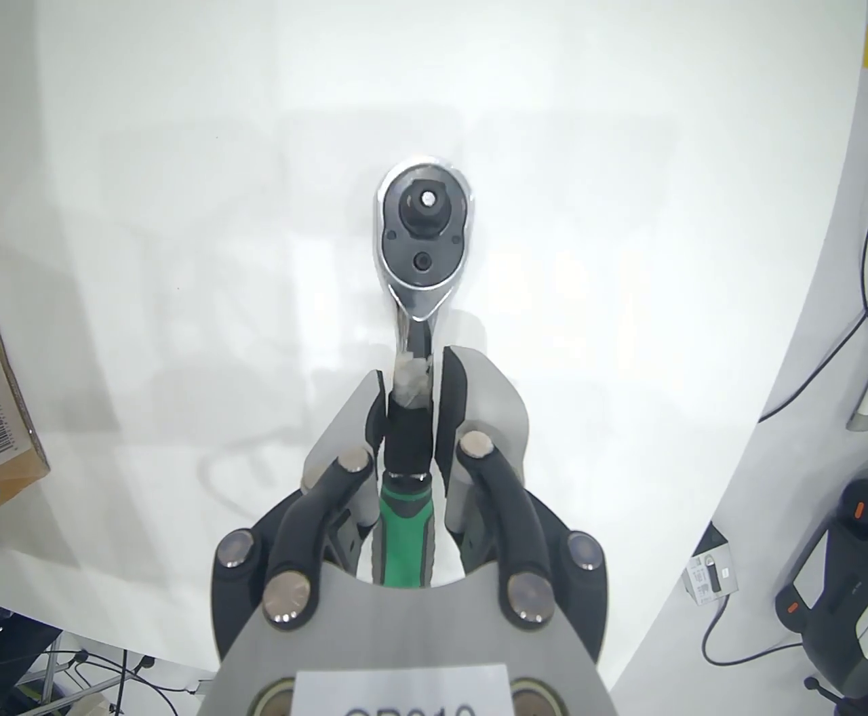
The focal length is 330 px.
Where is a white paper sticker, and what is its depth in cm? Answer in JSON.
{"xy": [450, 689], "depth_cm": 4.7}
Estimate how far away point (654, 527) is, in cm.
16.6
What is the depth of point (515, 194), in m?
0.118
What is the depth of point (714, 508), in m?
0.159
